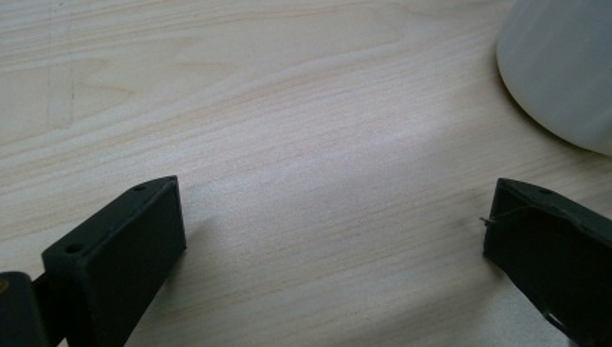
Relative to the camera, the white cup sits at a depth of 10.2 centimeters.
